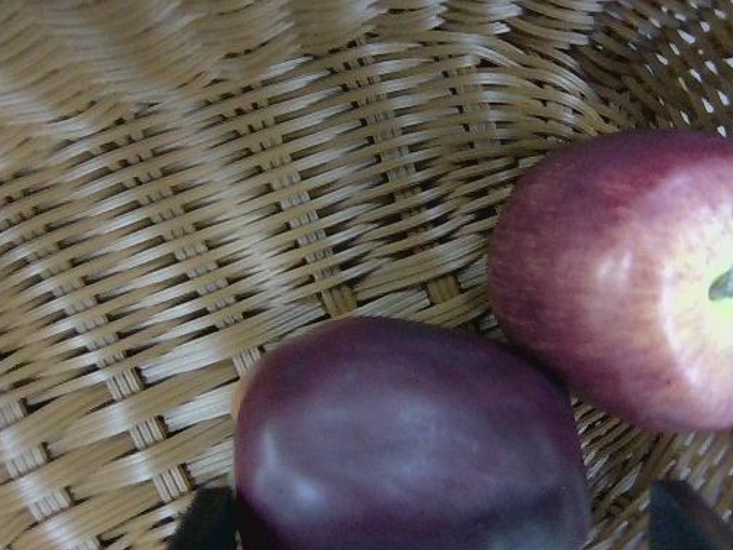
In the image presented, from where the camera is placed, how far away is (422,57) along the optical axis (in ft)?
0.649

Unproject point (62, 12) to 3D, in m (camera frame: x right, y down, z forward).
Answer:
(-0.063, -0.054, 0.140)

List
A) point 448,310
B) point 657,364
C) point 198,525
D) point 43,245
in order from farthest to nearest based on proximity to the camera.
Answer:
point 448,310 > point 43,245 > point 657,364 > point 198,525

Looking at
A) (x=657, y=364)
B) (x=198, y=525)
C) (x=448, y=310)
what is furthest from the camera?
(x=448, y=310)

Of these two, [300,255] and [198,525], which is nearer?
[198,525]

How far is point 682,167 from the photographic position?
155 millimetres

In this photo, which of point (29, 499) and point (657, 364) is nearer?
point (657, 364)

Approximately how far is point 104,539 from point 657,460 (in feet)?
0.589

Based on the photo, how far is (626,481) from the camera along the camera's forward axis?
233mm

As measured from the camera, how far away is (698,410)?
162 mm

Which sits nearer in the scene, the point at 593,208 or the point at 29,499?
the point at 593,208

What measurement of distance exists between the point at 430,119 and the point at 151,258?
0.295 ft

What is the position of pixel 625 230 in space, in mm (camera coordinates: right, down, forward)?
(59, -10, 154)

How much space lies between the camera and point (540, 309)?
0.168m

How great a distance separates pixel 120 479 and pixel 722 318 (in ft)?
0.551

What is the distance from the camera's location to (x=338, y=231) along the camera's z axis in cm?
20.3

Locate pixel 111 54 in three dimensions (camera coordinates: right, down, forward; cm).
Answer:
(-6.0, -5.2, 16.2)

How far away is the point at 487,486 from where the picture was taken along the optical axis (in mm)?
146

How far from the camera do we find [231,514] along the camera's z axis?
145 mm

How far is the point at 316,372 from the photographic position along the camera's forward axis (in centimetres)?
15.4

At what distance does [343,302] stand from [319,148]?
46 millimetres

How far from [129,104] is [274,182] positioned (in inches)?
1.71

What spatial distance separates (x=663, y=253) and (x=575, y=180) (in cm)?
2.8
